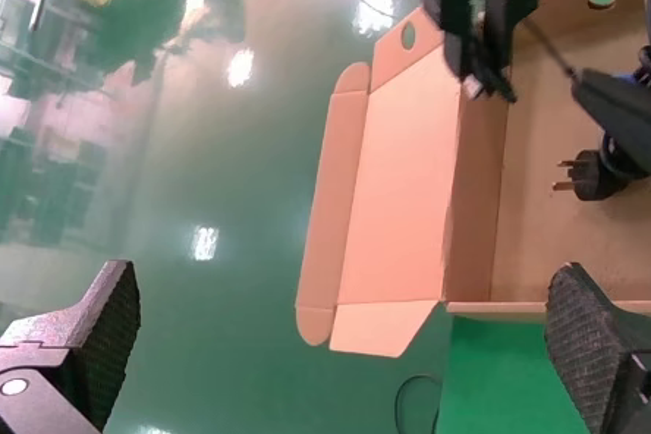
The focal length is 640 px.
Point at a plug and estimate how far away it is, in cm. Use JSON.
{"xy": [593, 182], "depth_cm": 43.4}
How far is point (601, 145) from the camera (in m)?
0.424
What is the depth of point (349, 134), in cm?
65.3
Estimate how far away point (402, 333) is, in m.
0.540
